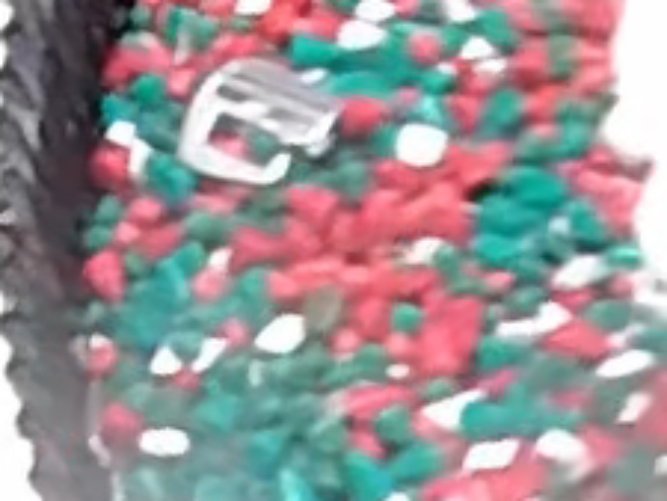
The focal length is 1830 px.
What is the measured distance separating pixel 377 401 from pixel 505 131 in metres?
0.113

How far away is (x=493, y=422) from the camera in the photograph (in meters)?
0.568

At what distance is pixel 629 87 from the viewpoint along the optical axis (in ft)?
2.108

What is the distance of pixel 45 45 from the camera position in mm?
561

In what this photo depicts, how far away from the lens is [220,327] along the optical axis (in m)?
0.582

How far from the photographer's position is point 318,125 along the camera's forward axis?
60.0 cm

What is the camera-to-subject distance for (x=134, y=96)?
62.9 centimetres

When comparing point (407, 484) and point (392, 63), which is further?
point (392, 63)

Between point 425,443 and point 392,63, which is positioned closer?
point 425,443

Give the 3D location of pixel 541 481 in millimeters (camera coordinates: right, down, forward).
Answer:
(63, 71, 568)

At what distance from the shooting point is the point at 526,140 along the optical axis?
2.054ft

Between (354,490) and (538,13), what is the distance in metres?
0.192

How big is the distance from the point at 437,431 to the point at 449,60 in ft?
0.447

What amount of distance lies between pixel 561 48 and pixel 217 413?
184mm

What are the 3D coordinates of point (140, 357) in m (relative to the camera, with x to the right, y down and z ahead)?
(-0.062, 0.034, 0.584)

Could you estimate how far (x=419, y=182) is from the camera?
607mm

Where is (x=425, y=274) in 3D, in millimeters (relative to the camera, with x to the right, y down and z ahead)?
(29, 8, 594)

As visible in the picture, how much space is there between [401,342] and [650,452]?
0.085m

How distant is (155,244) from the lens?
0.602 metres

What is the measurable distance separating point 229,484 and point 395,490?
0.050 meters
